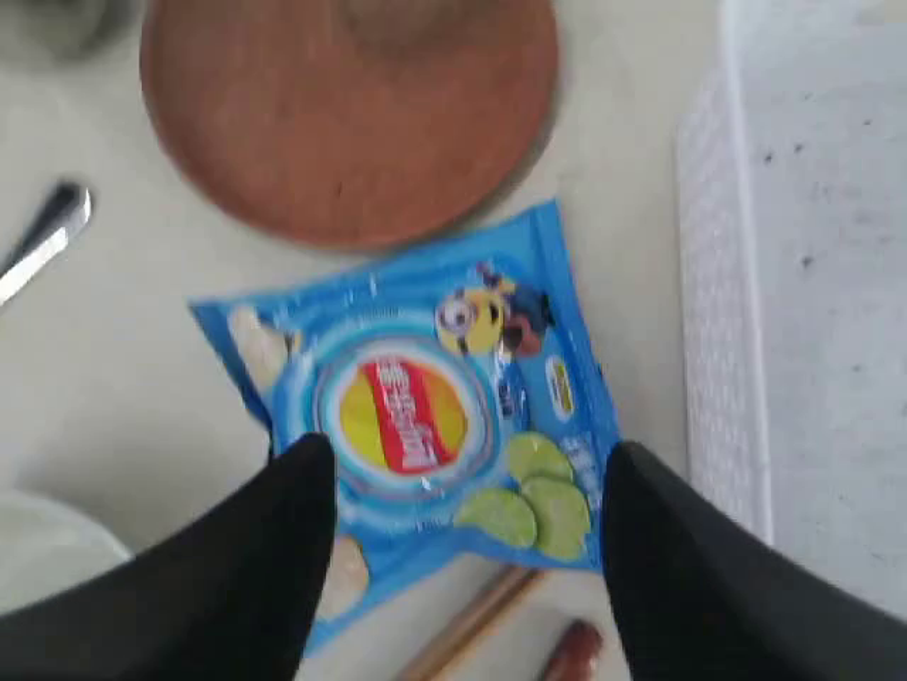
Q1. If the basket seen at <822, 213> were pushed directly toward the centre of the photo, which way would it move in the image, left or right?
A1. left

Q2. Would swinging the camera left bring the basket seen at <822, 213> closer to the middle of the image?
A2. no

